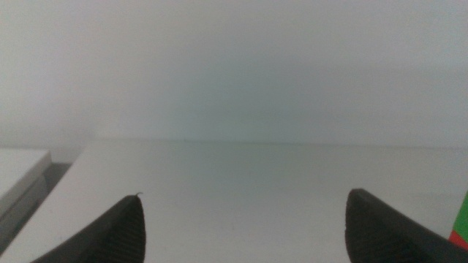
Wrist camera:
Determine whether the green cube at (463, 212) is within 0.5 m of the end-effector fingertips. Yes
